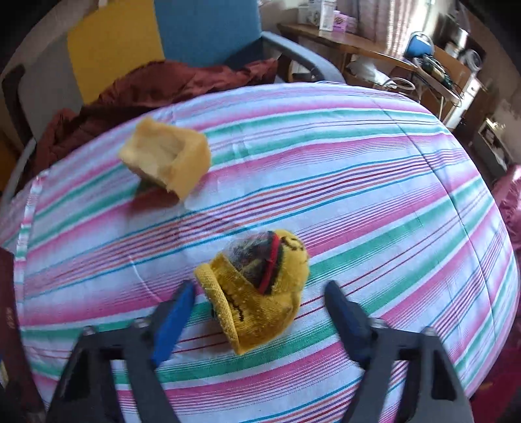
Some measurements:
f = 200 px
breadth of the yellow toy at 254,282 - 2in
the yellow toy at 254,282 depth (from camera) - 4in
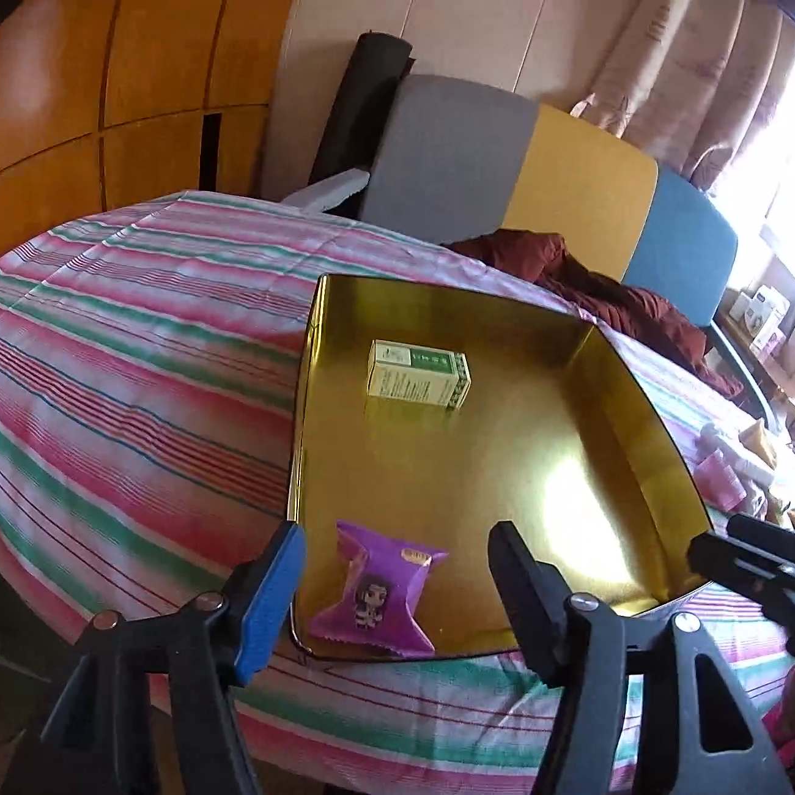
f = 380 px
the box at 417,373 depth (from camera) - 10in
